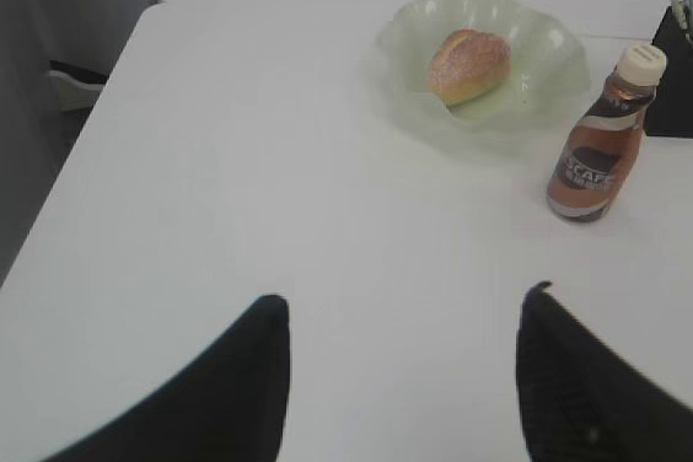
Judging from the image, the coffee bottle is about 16.4 centimeters long.
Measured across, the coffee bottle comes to 4.8 centimeters.
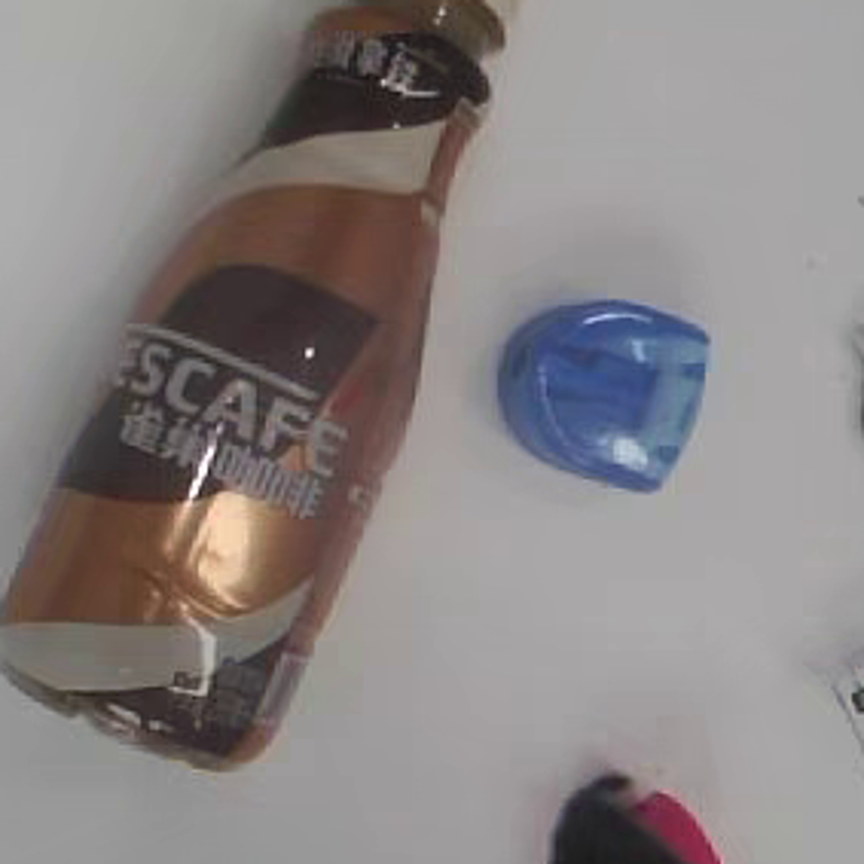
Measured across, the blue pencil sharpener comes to 4.1 centimeters.
